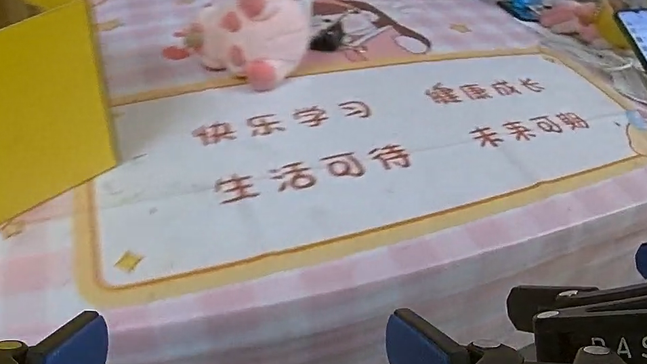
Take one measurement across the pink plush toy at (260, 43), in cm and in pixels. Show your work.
True size: about 7.7 cm
Edges: (225, 5), (289, 74)
Apparent size = sqrt((289 - 225)^2 + (74 - 5)^2) = 94 px
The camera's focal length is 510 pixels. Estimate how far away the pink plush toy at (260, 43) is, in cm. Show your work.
Distance from the camera = focal length * true size / apparent size = 510 * 7.7 / 94 = 41.8 cm
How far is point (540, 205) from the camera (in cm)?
29.8
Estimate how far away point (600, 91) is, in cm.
42.6
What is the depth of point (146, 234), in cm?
28.4
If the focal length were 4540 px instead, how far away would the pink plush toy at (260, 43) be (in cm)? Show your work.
Distance from the camera = focal length * true size / apparent size = 4540 * 7.7 / 94 = 371.9 cm
